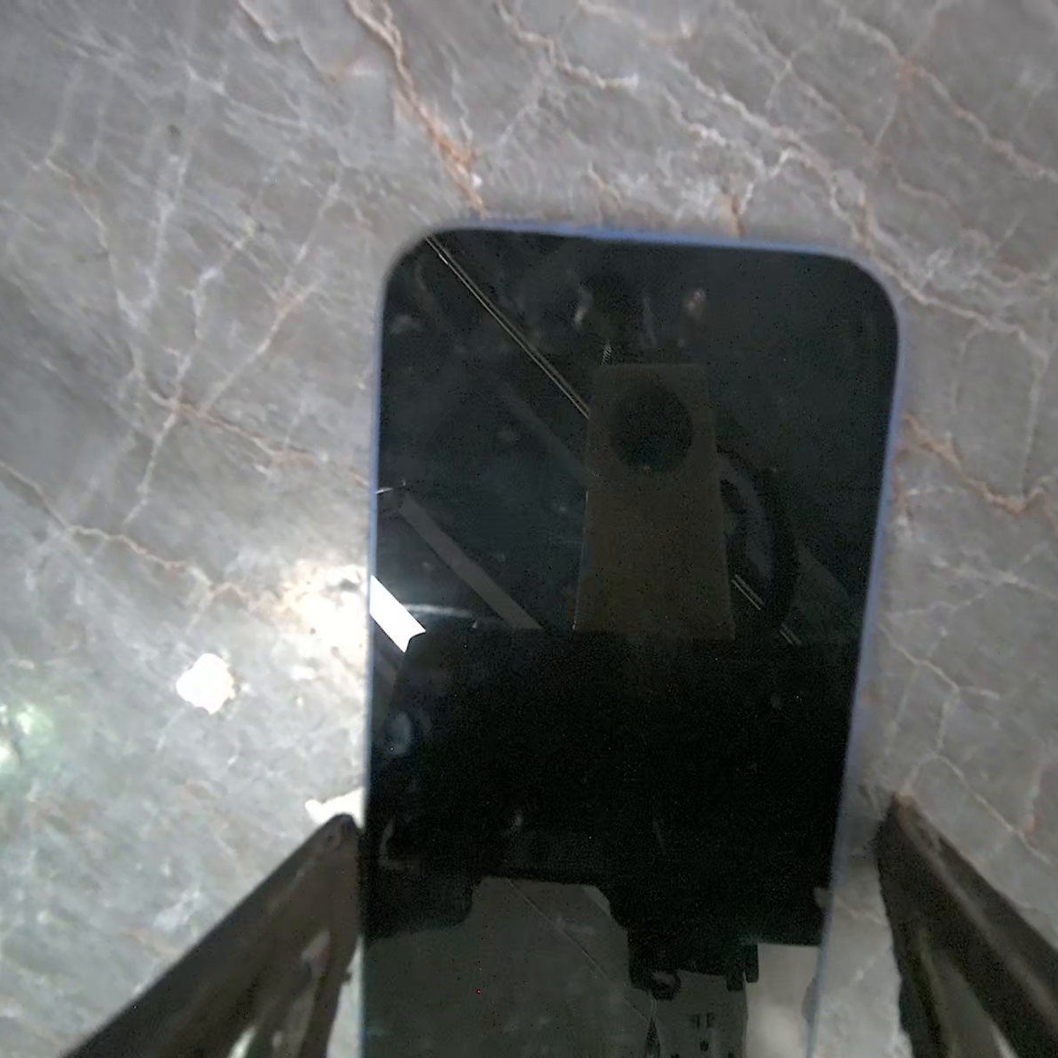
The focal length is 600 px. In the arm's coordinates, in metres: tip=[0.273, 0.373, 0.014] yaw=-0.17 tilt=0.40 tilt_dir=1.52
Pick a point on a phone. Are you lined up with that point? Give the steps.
Phone: pixel (551, 531)
Where the gripper would land: (610, 849)
Offset right in the image ≈ -0.008 m
Offset up in the image ≈ 0.048 m
Image right, in the arm's axes = (cos(yaw), sin(yaw)) = (cos(-0.17), sin(-0.17)) = (0.986, -0.169)
Image up, in the arm's axes = (-sin(yaw), cos(yaw)) = (0.169, 0.986)
Move = offset right * image right + offset up * image up = -0.008 * (0.986, -0.169) + 0.048 * (0.169, 0.986) = (0.000, 0.049) m
Goal = tip + move = (0.273, 0.373) + (0.000, 0.049) = (0.273, 0.422) m
Length of the move = sqrt(0.000^2 + 0.049^2) = 0.049 m
Lined up (within 0.02 m)? 0.049 >= 0.02, so no
